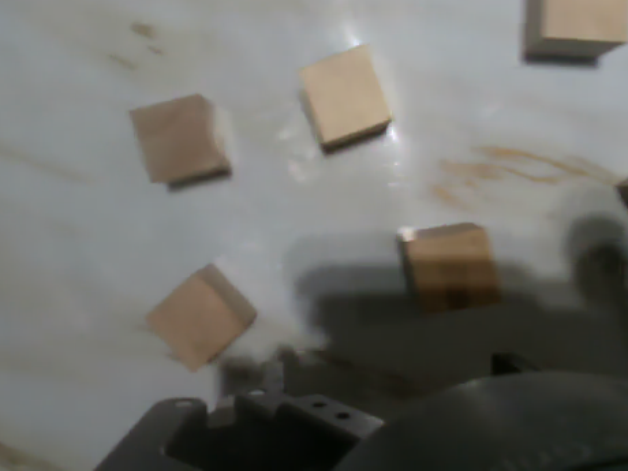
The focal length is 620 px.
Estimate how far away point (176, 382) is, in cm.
27.8
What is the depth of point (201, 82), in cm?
26.7
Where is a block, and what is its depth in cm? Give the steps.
Location: (204, 316)
Endpoints: (169, 347), (234, 288)
Size in pixels = sqrt((234 - 169)**2 + (347 - 288)**2) = 88 px
Physical size ~ 3.6 cm
Depth = focal length * physical size / size in pixels = 620 * 3.6 / 88 = 25.4 cm
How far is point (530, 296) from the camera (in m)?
0.259
